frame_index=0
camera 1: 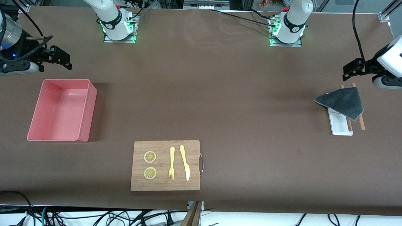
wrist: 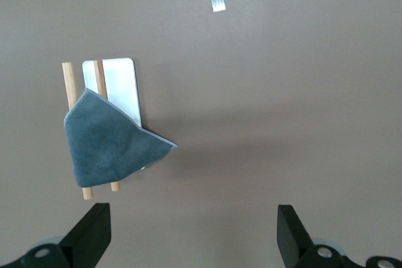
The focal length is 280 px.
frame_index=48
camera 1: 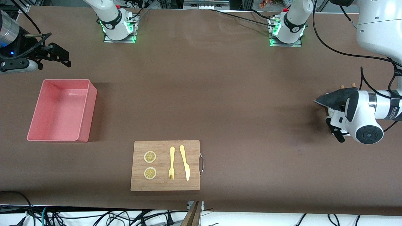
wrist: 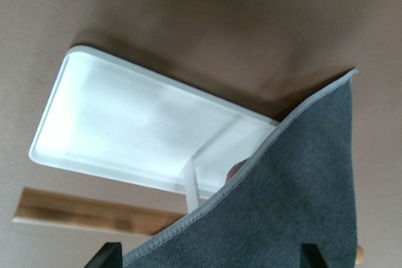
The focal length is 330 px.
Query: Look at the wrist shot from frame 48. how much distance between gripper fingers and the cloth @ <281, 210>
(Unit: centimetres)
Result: 6.4
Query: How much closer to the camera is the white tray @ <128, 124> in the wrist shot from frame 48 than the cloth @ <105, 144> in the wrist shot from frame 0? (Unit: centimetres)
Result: 25.2
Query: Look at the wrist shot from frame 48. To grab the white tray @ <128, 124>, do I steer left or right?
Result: left
